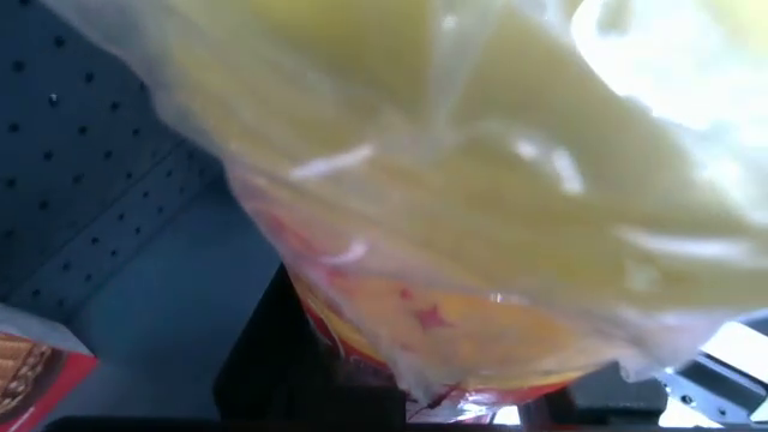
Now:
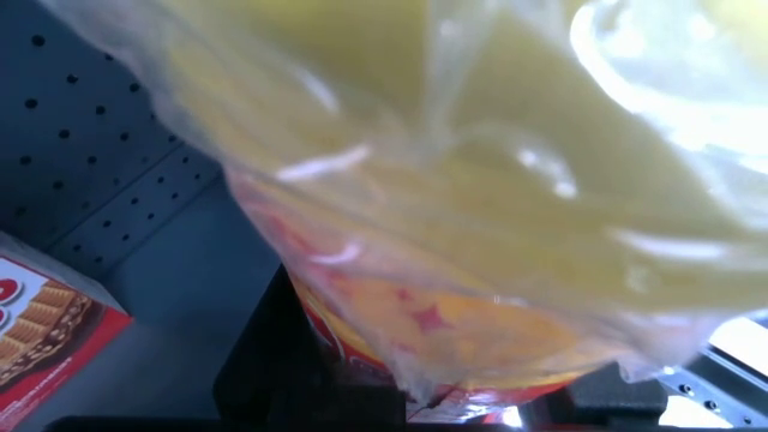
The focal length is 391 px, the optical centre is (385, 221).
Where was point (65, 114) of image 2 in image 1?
[11, 162]
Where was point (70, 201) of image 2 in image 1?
[24, 247]
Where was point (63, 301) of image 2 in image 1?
[19, 353]
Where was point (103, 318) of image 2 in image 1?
[66, 364]
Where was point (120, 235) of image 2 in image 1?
[82, 276]
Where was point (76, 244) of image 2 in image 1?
[35, 288]
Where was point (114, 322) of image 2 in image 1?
[78, 366]
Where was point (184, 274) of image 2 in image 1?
[150, 310]
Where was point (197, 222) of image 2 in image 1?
[162, 256]
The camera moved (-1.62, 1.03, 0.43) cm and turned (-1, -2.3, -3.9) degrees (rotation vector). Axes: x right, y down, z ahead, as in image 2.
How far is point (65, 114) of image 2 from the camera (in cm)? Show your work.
In image 1: (11, 162)
Lens distortion: too large to triangulate
Depth by eye ≈ 22.4 cm
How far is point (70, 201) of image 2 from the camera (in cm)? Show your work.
In image 1: (24, 247)
Lens distortion: too large to triangulate
Depth by eye ≈ 25.3 cm
